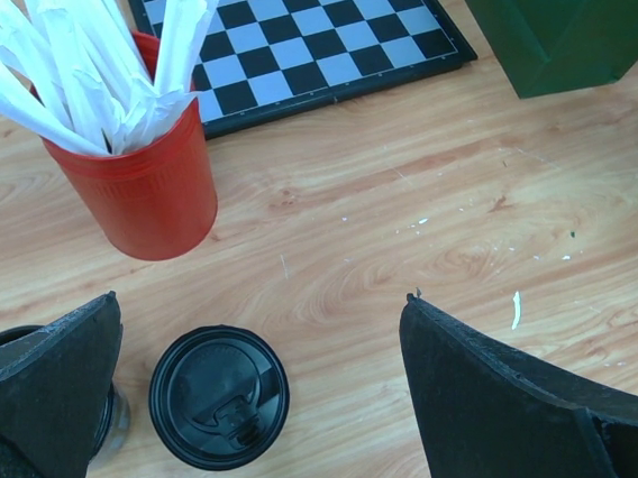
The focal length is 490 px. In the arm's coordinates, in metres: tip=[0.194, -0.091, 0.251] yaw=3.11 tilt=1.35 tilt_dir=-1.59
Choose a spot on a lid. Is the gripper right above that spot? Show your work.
Lid: at (218, 384)
Spot straight below the gripper: (269, 402)
Offset right in the image ≈ -0.033 m
Offset up in the image ≈ 0.012 m
Image right, in the arm's axes = (cos(yaw), sin(yaw)) = (cos(3.11), sin(3.11)) = (-1.000, 0.032)
Image up, in the arm's axes = (-sin(yaw), cos(yaw)) = (-0.032, -1.000)
Move = offset right × image right + offset up × image up = -0.033 × (-1.000, 0.032) + 0.012 × (-0.032, -1.000) = (0.033, -0.013) m
Goal = tip + move = (0.194, -0.091) + (0.033, -0.013) = (0.227, -0.104) m
Distance to move = √(0.033² + (-0.013)²) = 0.035 m
Lined up (within 0.02 m)? 0.035 ≥ 0.02, so no
